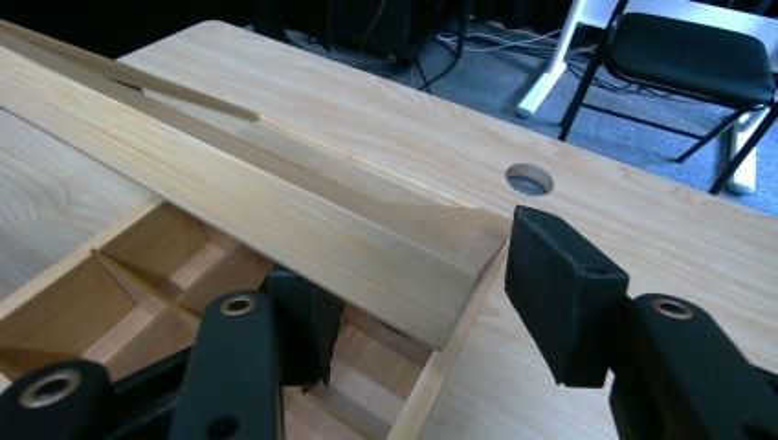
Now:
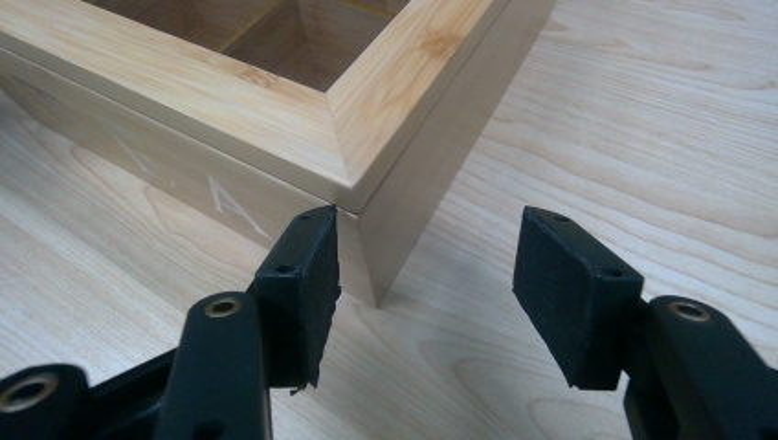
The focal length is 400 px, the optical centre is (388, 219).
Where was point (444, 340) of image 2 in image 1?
out of view
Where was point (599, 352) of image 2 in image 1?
on the gripper
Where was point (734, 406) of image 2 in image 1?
on the gripper
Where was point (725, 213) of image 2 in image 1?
out of view
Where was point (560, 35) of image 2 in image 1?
[492, 322]
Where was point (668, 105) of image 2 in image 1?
[574, 411]
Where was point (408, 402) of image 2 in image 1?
out of view
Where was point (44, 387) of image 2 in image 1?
on the gripper
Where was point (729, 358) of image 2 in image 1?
on the gripper
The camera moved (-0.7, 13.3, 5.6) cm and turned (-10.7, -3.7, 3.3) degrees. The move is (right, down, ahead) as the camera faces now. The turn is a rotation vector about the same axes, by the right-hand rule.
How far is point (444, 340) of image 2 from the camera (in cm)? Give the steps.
Same point in image 1: out of view, so can't triangulate
Depth: about 16.0 cm
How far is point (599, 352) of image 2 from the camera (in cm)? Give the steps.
Same point in image 1: it moves with the camera, so can't triangulate
Depth: about 7.5 cm
